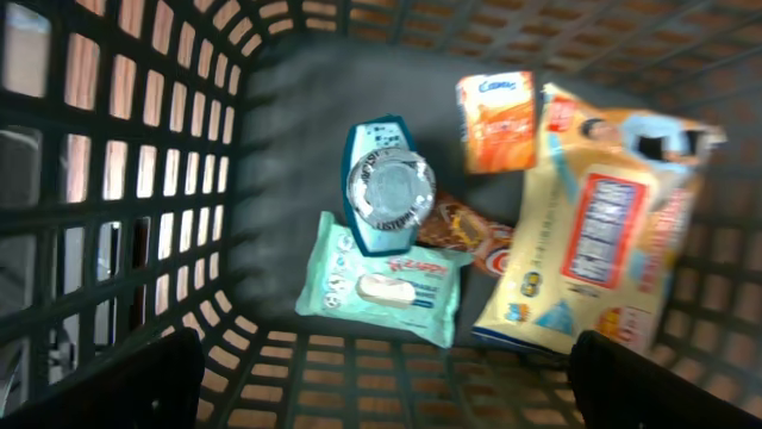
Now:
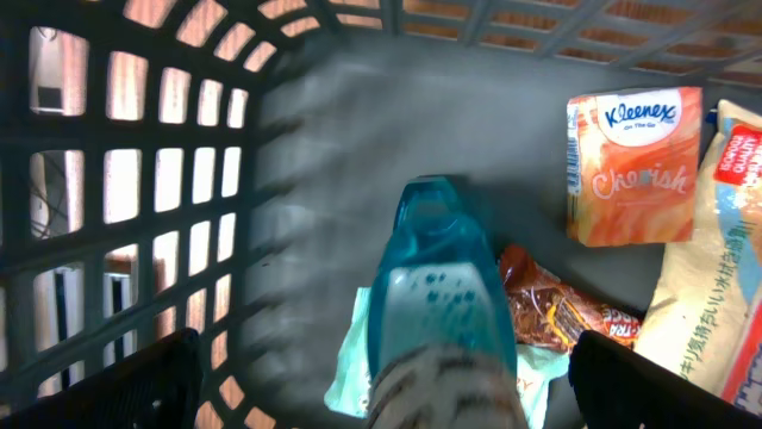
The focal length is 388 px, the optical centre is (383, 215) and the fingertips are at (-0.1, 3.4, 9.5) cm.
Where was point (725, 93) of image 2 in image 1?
[549, 78]
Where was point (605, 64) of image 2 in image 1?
[477, 58]
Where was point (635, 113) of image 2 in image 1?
[493, 86]
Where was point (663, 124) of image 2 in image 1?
[511, 93]
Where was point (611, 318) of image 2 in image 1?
[495, 226]
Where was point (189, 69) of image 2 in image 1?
[214, 44]
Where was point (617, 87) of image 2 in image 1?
[484, 71]
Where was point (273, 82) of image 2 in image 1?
[257, 66]
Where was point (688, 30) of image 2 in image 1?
[513, 32]
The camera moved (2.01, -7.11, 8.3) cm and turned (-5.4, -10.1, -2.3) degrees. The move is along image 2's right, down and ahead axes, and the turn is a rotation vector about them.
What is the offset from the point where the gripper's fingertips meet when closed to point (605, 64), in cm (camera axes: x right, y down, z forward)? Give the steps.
In image 1: (477, 58)
Lens distortion: small
Without the rotation = (477, 58) rotated by (5.4, 10.1, 2.3) degrees = (568, 7)
Shift in y = 7 - 64 = -57 px
Pixels from centre = 7 - 215 = -208 px
Depth = (focal length * move down - pixels from centre * move ahead) / shift = (388 * (-7.11) - (-208) * 8.3) / (-57) = (-2758.68 - (-1726.4)) / (-57) = -1032.28 / (-57) = 18.1 cm
Right of the camera: about 10.5 cm
Down from the camera: about -7.1 cm
Offset = (right, down, depth) - fingertips = (10.5, -7.1, 18.1) - (-0.1, 3.4, 9.5) = (10.6, -10.5, 8.6) cm
Between the fingers? no
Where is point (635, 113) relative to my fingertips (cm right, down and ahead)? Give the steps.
In image 1: (493, 86)
Lens distortion: small
Without the rotation = (493, 86) rotated by (5.4, 10.1, 2.3) degrees = (584, 39)
Shift in y = 39 - 113 = -74 px
Pixels from centre = 39 - 215 = -176 px
Depth = (focal length * move down - pixels from centre * move ahead) / shift = (388 * (-7.11) - (-176) * 8.3) / (-74) = (-2758.68 - (-1460.8)) / (-74) = -1297.88 / (-74) = 17.5 cm
Right of the camera = (x - centre x) * depth / focal length = (635 - 383) * 17.5 / 388 = 11.4 cm
Down from the camera = (y - centre y) * depth / focal length = (113 - 215) * 17.5 / 388 = -4.6 cm
Offset = (right, down, depth) - fingertips = (11.4, -4.6, 17.5) - (-0.1, 3.4, 9.5) = (11.5, -8.0, 8.0) cm
Between the fingers? no
